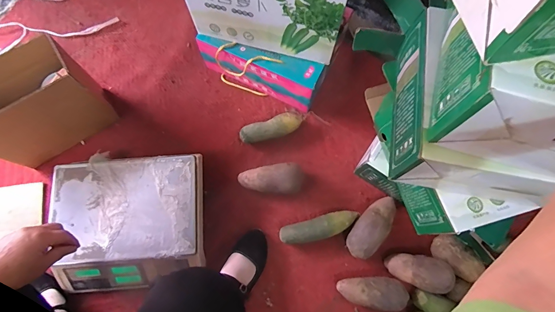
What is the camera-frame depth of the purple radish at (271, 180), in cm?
78.9
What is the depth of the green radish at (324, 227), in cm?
77.7
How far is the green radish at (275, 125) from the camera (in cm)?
83.8
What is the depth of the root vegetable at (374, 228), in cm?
76.5
